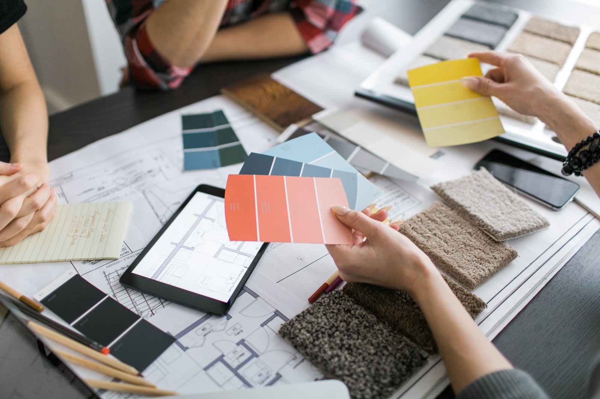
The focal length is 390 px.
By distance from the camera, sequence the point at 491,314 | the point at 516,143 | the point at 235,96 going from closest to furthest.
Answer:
the point at 491,314 < the point at 516,143 < the point at 235,96

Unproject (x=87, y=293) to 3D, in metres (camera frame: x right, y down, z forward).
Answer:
(-0.33, 0.15, 0.61)

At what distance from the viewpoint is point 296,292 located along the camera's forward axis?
25.1 inches

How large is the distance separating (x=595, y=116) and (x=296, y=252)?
71 cm

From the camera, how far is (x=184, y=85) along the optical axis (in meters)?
1.09

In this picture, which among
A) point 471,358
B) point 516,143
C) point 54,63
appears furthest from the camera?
point 54,63

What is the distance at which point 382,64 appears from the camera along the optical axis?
109 cm

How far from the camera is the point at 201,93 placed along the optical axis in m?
1.06

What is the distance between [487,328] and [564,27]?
38.6 inches

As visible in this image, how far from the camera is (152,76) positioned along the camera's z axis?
3.34ft

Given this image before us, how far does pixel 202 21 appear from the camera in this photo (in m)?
0.99

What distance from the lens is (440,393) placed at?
1.76 feet

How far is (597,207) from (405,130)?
426 mm

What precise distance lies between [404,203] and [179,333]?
49 centimetres

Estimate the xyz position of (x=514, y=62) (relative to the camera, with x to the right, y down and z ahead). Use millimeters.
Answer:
(484, -310, 889)

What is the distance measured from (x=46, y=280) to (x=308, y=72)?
846mm

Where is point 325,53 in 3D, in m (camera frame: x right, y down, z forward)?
(0.08, -0.47, 1.25)

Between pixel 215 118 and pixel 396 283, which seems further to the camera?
pixel 215 118

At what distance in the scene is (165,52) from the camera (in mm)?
1013

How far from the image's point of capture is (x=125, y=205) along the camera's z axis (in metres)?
0.76

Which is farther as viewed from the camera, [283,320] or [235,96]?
[235,96]

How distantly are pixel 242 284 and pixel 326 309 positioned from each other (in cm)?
14

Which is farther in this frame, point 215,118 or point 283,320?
point 215,118
